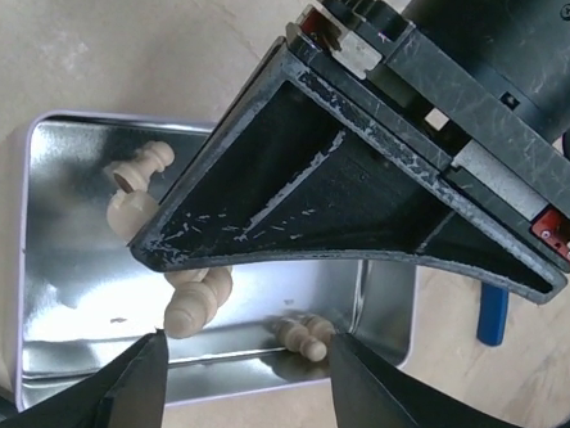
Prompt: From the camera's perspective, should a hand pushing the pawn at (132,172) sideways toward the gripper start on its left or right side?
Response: Left.

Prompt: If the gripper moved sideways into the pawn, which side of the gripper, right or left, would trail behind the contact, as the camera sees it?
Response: Right.

